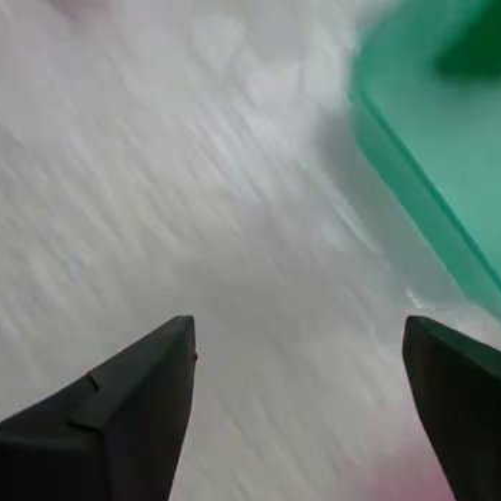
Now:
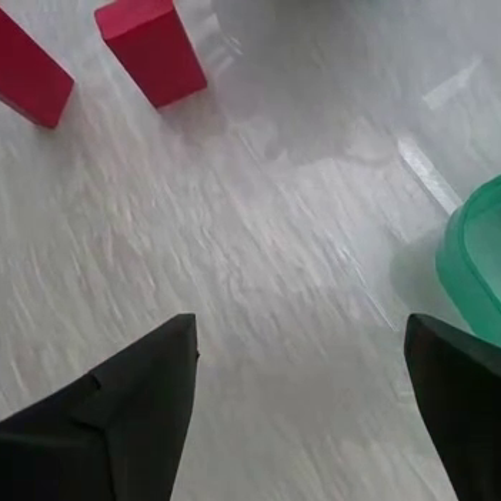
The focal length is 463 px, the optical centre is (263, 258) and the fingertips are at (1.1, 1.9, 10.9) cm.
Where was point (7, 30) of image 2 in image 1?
out of view
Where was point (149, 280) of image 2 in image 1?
[41, 175]
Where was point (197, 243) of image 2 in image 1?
[90, 128]
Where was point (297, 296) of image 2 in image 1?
[209, 177]
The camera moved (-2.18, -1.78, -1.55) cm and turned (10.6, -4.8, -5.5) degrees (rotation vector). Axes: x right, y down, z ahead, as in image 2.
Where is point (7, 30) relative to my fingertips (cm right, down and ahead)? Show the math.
In image 1: out of view, so can't triangulate
Depth by eye ≈ 19.0 cm
Right of the camera ≈ -10.6 cm
Down from the camera ≈ -9.5 cm
From the fingertips = (right, down, depth) - fingertips = (-10.6, -9.5, 19.0) - (1.1, 1.9, 10.9) = (-11.7, -11.4, 8.1) cm
If I closed now, would that point be between the fingertips? no
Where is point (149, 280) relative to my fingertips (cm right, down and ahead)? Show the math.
In image 1: (41, 175)
Lens distortion: small
Corrected for the turn = (41, 175) rotated by (-10.6, 4.8, 5.5) degrees = (95, 245)
Disparity in x = 95 - 149 = -54 px
Pixels from centre = 95 - 263 = -168 px
Depth = (focal length · move right - pixels from centre · move ahead) / disparity = (463 · (-2.18) - (-168) · (-1.55)) / (-54) = (-1009.34 - 260.4) / (-54) = -1269.74 / (-54) = 23.5 cm
Right of the camera = (x - centre x) · depth / focal length = (149 - 263) · 23.5 / 463 = -5.8 cm
Down from the camera = (y - centre y) · depth / focal length = (280 - 258) · 23.5 / 463 = 1.1 cm
From the fingertips = (right, down, depth) - fingertips = (-5.8, 1.1, 23.5) - (1.1, 1.9, 10.9) = (-6.9, -0.8, 12.6) cm
If I closed now, would that point be between the fingertips? no
